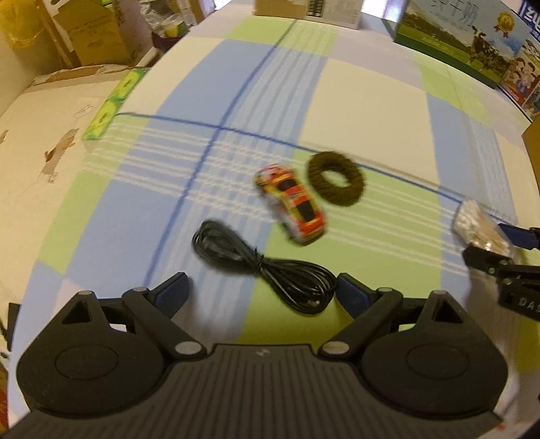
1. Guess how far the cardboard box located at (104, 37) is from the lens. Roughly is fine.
61 centimetres
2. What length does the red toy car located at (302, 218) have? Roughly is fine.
6 centimetres
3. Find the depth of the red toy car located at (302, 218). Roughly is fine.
16 centimetres
